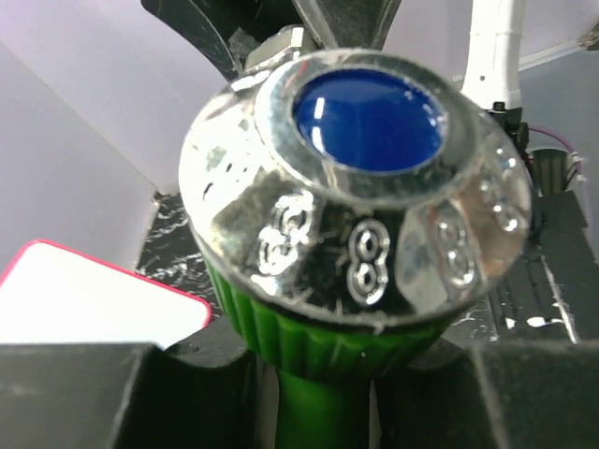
<question>How much distance separates the camera from the surface at column 70, row 76?
1) 848 millimeters
2) 1379 millimeters</question>
<answer>1</answer>
<question>Please give distance of the surface at column 416, row 28 from the surface at column 70, row 76.
1) 688 millimeters
2) 2952 millimeters
3) 332 millimeters
4) 1425 millimeters</question>
<answer>1</answer>
<question>hey which is further back, the surface at column 590, row 147 or the surface at column 38, row 91
1) the surface at column 38, row 91
2) the surface at column 590, row 147</question>
<answer>1</answer>
<question>Which is at less depth: the surface at column 18, row 156 or the surface at column 140, row 172?
1) the surface at column 18, row 156
2) the surface at column 140, row 172</question>
<answer>1</answer>
<question>What's the as-the-crow-flies distance from the surface at column 590, row 147 to the surface at column 140, row 172?
1) 630 millimeters
2) 950 millimeters</question>
<answer>2</answer>
<question>How far back from the lens is the surface at column 416, row 28?
1) 1054 millimeters
2) 2328 millimeters
3) 1567 millimeters
4) 709 millimeters</question>
<answer>4</answer>
